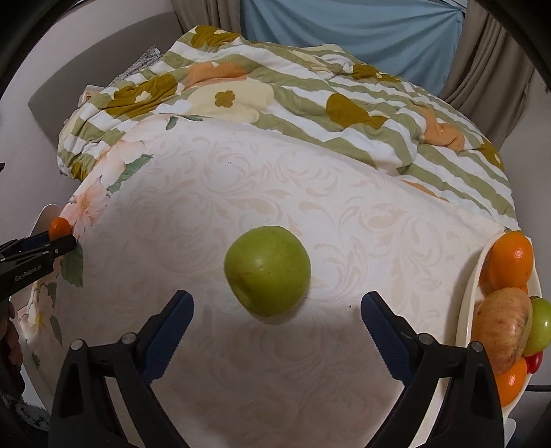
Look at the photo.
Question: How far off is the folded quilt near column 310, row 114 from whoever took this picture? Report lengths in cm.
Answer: 50.5 cm

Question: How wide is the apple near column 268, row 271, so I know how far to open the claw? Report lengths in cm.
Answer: 4.9 cm

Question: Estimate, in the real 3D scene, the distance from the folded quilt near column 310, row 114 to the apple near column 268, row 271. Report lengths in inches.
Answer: 21.3 in

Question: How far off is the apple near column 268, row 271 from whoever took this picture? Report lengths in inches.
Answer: 4.0 in

